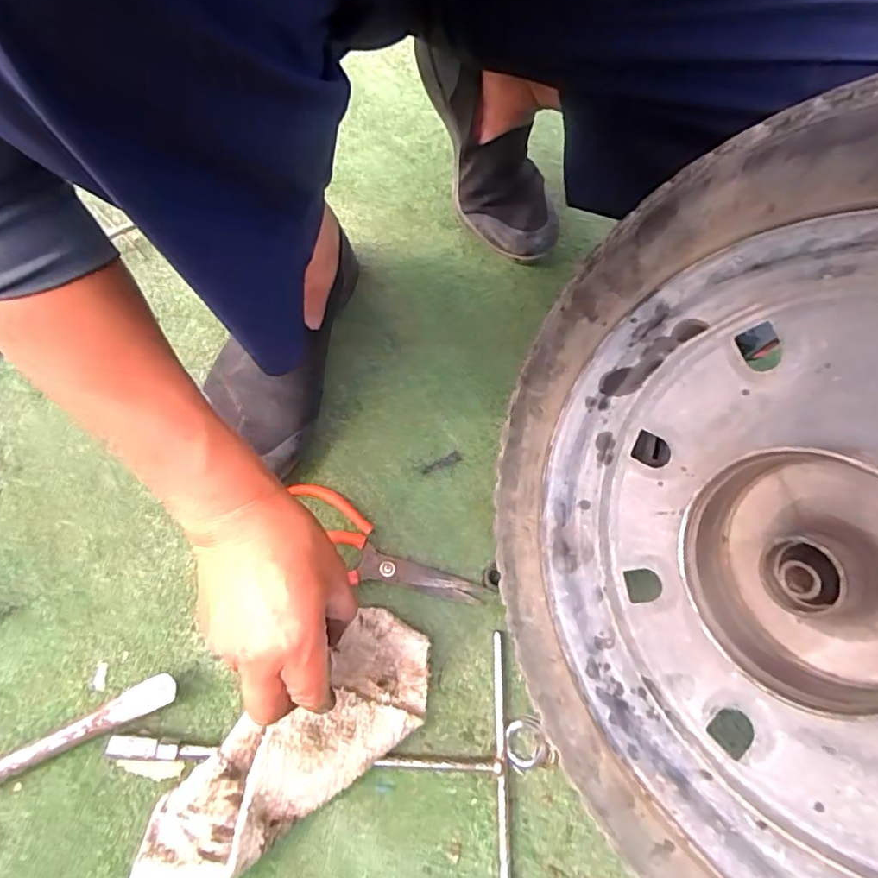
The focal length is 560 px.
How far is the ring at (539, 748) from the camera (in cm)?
42.2
